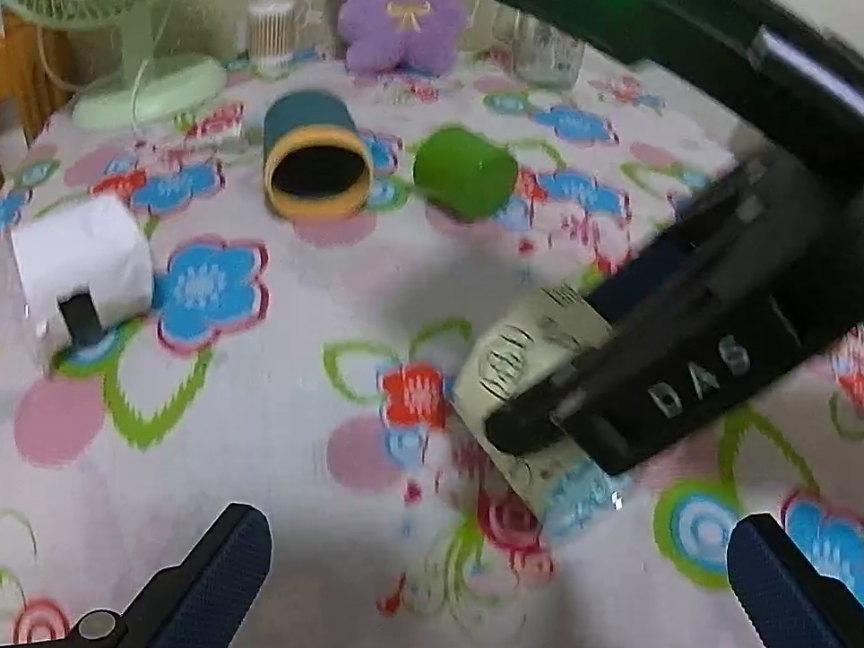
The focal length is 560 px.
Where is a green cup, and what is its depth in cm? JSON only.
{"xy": [462, 172], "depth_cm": 31.1}
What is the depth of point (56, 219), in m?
0.201
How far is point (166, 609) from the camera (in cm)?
7.0
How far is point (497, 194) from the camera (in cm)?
33.4
